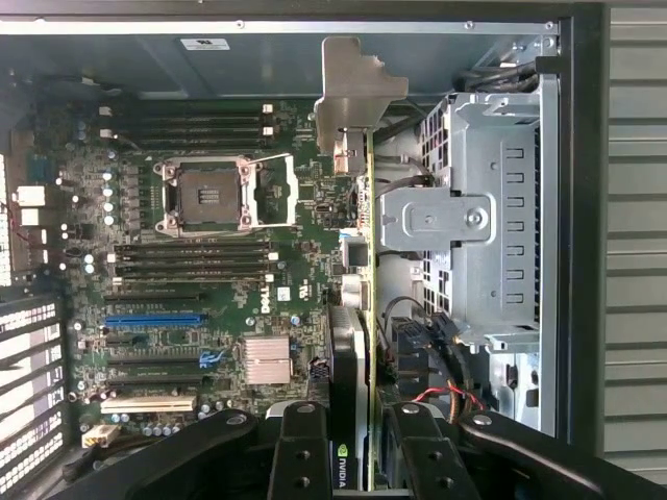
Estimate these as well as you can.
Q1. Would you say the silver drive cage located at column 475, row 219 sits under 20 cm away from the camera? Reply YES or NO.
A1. NO

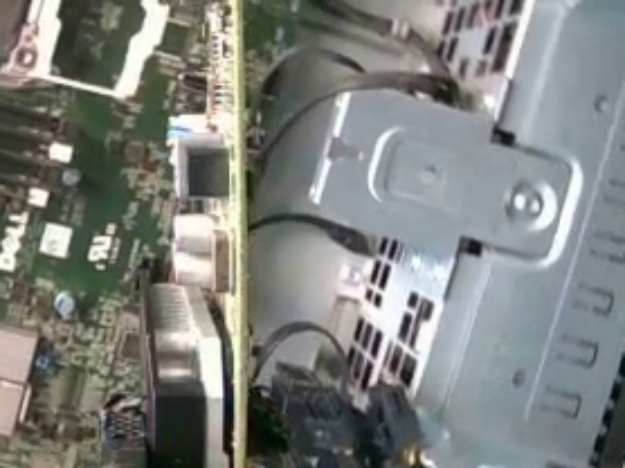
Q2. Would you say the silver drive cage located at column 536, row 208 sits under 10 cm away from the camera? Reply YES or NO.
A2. NO

